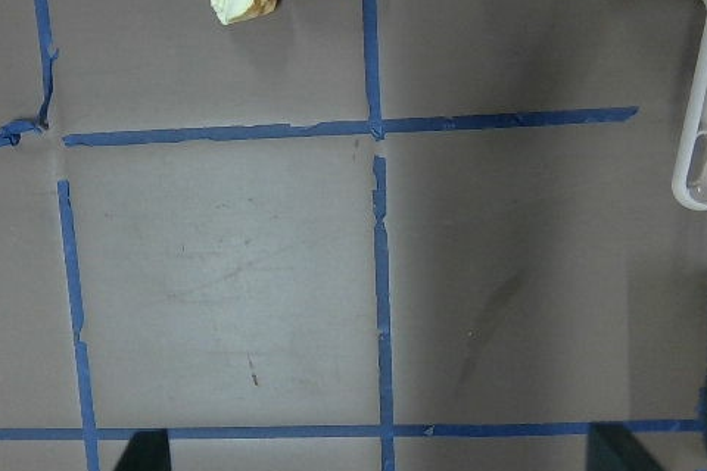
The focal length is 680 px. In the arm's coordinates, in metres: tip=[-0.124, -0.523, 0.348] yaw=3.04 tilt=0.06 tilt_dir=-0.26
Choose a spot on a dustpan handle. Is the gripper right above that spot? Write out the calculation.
Dustpan handle: pixel (704, 168)
Going straight down, the gripper lands at: (369, 229)
Gap right in the image: about 0.202 m
Gap up in the image: about 0.046 m
Image right, in the arm's axes = (cos(yaw), sin(yaw)) = (cos(3.04), sin(3.04)) = (-0.995, 0.101)
Image up, in the arm's axes = (-sin(yaw), cos(yaw)) = (-0.101, -0.995)
Move = gap right * image right + gap up * image up = 0.202 * (-0.995, 0.101) + 0.046 * (-0.101, -0.995) = (-0.206, -0.025) m
Goal = tip + move = (-0.124, -0.523) + (-0.206, -0.025) = (-0.330, -0.548) m
Distance to move = sqrt((-0.206)^2 + (-0.025)^2) = 0.208 m
Lined up (within 0.02 m)? 0.208 >= 0.02, so no
